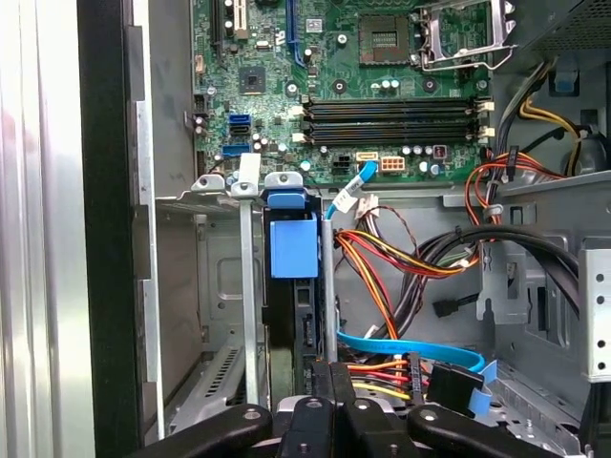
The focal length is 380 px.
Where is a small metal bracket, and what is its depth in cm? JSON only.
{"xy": [433, 56], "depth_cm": 31.1}
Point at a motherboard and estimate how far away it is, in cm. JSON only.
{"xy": [317, 86], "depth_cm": 31.3}
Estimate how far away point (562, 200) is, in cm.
23.2
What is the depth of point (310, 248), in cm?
17.3
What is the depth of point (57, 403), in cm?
33.2
